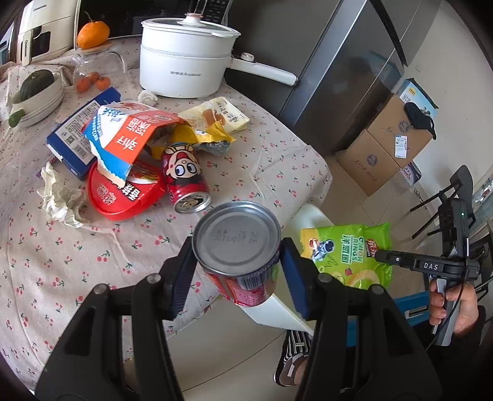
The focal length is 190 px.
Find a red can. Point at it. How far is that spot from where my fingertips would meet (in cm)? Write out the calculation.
Where the fingertips would meet: at (238, 244), depth ~ 13.1 cm
Red can: at (184, 179), depth ~ 21.4 cm
Ahead = object depth - fingertip depth = 21.4 - 13.1 = 8.3 cm
Right of the fingertips ~ -6.3 cm
Down from the fingertips ~ -5.3 cm
Total distance = sqrt(ahead**2 + right**2 + down**2) = sqrt(8.3**2 + (-6.3)**2 + (-5.3)**2) = 11.7 cm
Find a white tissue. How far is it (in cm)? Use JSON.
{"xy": [148, 98], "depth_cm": 32.5}
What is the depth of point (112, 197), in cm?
19.2
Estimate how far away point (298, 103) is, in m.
0.522
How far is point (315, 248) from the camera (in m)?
0.256
